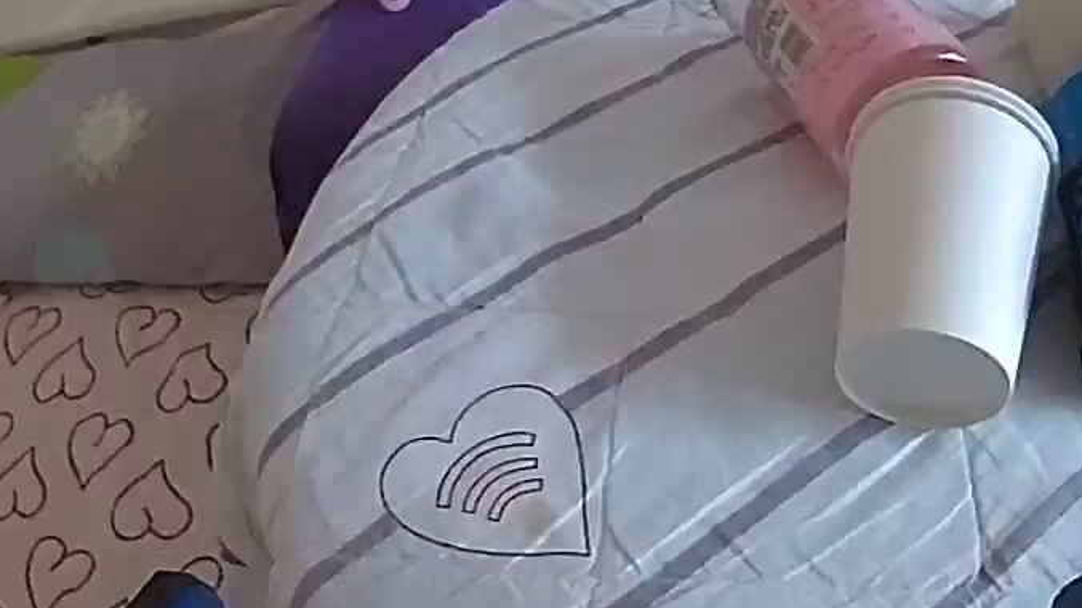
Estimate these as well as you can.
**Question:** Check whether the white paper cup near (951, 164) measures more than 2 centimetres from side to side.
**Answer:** Yes

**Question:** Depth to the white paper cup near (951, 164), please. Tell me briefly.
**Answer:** The white paper cup near (951, 164) sits about 28.2 centimetres away.

